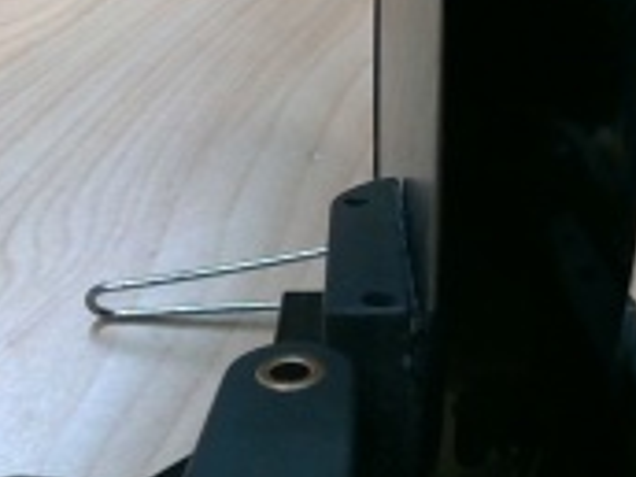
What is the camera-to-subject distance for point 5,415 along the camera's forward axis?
0.187 meters

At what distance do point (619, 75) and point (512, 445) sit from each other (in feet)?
0.121

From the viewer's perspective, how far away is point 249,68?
10.90 inches

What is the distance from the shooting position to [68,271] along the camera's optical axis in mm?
215

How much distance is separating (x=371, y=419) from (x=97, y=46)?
8.69 inches

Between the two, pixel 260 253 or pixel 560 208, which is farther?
pixel 260 253

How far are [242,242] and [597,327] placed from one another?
164 mm

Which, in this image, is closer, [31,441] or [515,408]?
[515,408]

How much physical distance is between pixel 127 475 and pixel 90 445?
0.037ft

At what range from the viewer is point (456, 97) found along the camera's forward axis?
6.5 cm

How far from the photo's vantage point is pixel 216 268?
221mm

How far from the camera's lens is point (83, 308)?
20.8cm

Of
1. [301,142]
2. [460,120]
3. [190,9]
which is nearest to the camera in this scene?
[460,120]

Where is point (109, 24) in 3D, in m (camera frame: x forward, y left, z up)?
(0.281, 0.070, 0.073)

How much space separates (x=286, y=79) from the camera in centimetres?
27.6

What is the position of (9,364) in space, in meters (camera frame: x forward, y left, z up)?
(0.196, 0.073, -0.030)

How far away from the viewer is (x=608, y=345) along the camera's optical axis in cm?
7.3
